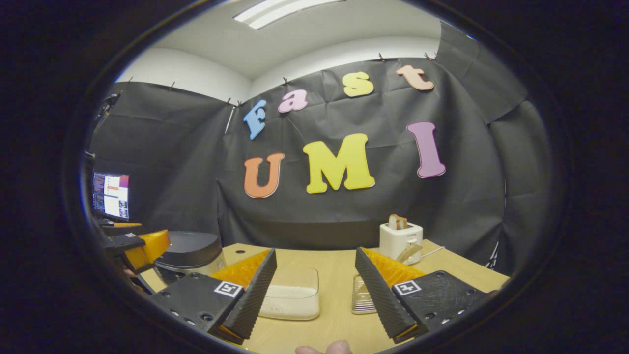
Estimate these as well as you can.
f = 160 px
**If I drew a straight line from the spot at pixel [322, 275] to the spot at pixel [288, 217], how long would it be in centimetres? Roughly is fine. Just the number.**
45

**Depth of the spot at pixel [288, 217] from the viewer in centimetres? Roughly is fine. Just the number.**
89

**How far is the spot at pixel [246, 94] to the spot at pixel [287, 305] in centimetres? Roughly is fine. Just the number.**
252

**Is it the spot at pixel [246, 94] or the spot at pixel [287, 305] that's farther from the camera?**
spot at pixel [246, 94]

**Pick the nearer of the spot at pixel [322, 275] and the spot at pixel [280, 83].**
spot at pixel [322, 275]

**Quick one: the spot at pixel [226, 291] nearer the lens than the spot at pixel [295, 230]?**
yes

